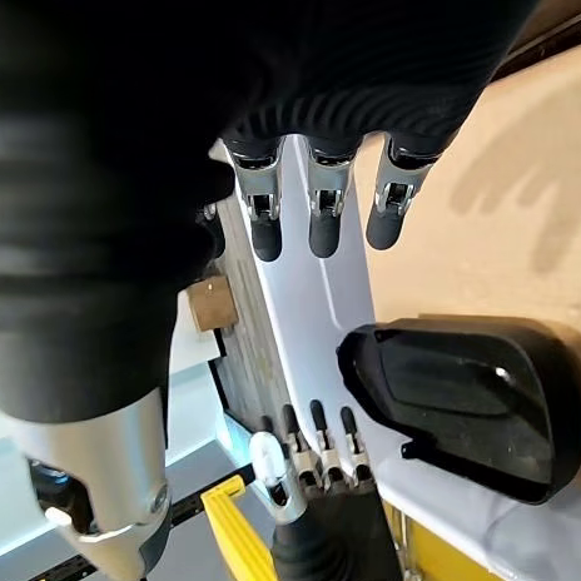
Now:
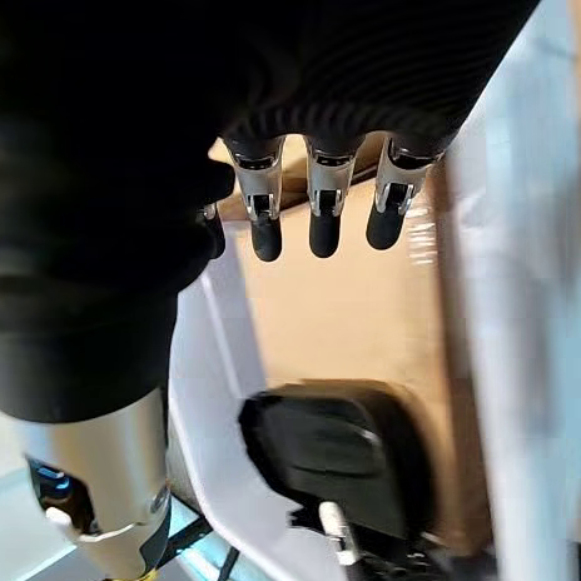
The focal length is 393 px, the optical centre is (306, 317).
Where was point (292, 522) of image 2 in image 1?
[403, 454]
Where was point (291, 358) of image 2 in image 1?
[413, 288]
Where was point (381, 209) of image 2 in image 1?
on the gripper
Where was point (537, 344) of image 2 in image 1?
out of view
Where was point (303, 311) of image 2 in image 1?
[436, 234]
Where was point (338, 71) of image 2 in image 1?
on the gripper
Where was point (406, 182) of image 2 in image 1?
on the gripper
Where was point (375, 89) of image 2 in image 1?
on the gripper
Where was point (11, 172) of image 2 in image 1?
on the gripper
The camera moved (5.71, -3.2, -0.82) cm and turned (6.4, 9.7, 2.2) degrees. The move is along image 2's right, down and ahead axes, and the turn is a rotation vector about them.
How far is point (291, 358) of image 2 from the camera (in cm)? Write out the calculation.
Same point in image 1: (413, 288)
Lens distortion: small
With the camera's turn undone = (413, 288) rotated by (-6.4, -9.7, -2.2) degrees = (344, 330)
Shift in x = 344 - 291 = 53 px
Pixels from centre = 344 - 306 = 38 px
Depth = (focal length * move right - pixels from centre * move ahead) / shift = (393 * 5.71 - 38 * (-0.82)) / 53 = (2244.03 - (-31.16)) / 53 = 2275.19 / 53 = 42.9 cm
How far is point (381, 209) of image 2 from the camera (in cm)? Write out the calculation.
Same point in image 1: it moves with the camera, so can't triangulate
Depth by eye ~ 14.8 cm
